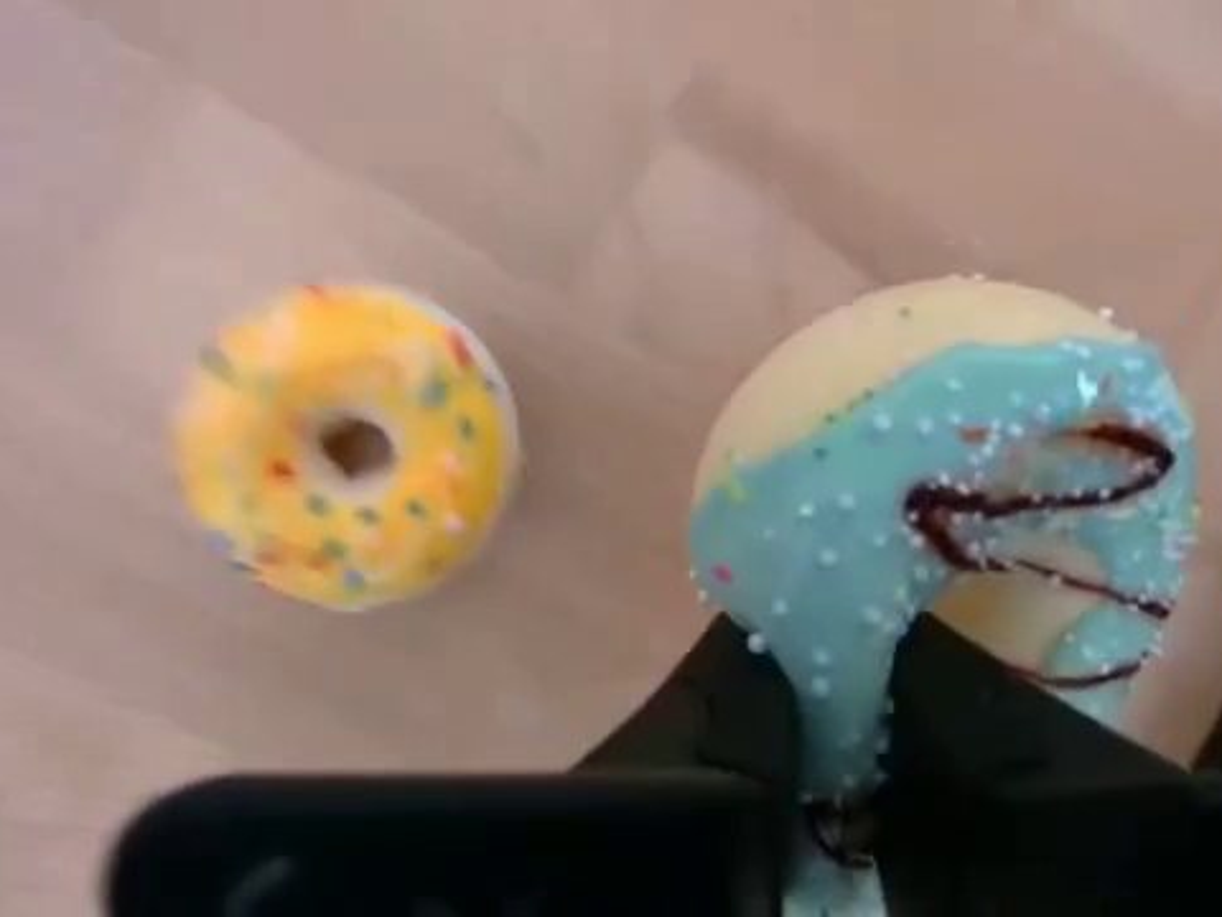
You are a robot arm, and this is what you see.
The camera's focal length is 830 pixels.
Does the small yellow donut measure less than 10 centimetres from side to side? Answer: yes
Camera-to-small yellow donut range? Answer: I'd estimate 12.9 centimetres.
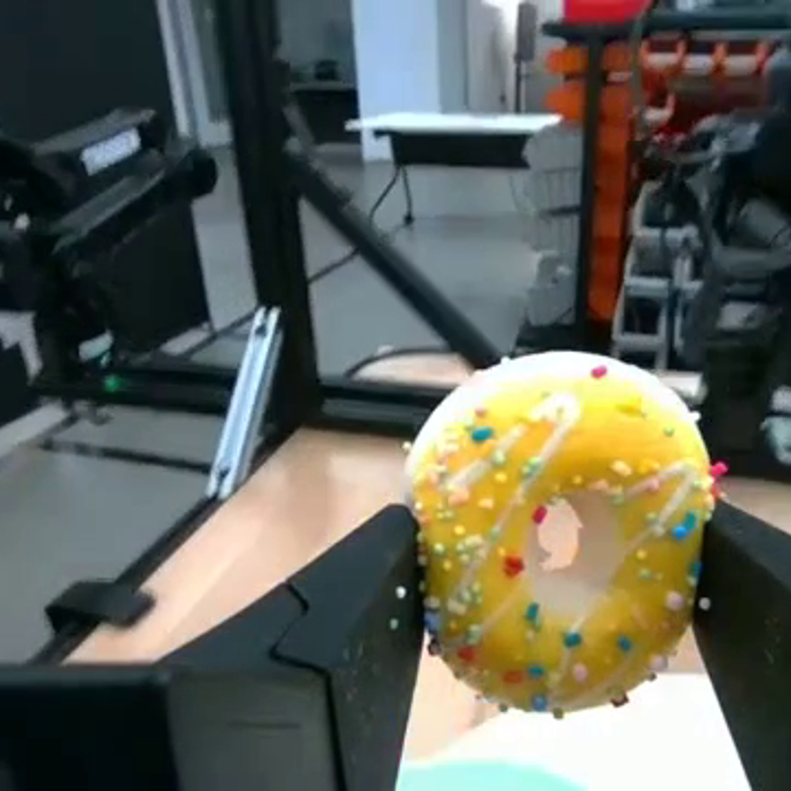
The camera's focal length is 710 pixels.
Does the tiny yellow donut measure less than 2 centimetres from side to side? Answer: no
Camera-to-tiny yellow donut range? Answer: I'd estimate 8.8 centimetres.
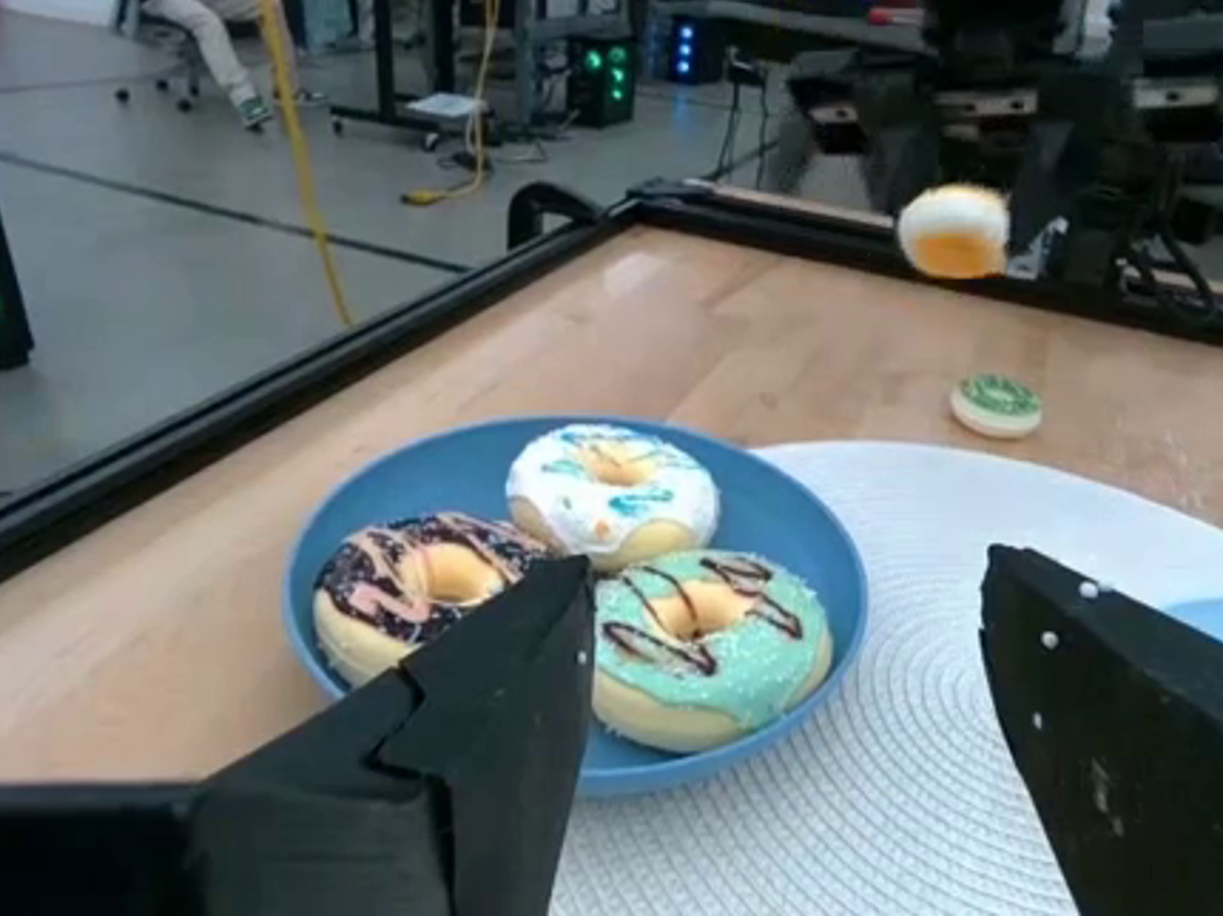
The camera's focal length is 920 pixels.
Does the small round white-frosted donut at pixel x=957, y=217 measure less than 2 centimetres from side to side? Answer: no
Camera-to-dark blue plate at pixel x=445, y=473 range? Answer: I'd estimate 38.8 centimetres.
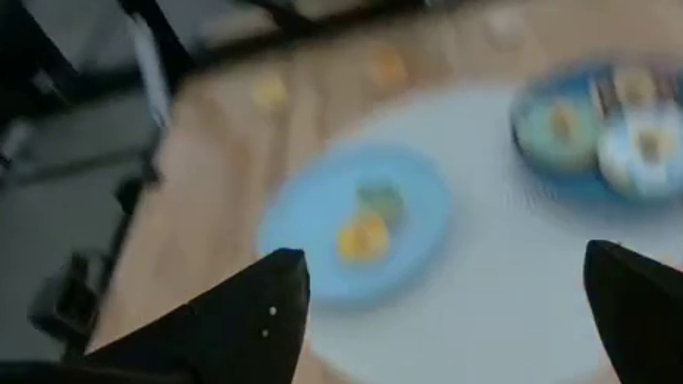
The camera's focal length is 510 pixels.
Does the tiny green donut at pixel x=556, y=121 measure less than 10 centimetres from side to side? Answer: yes
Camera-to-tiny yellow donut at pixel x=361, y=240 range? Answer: I'd estimate 44.9 centimetres.
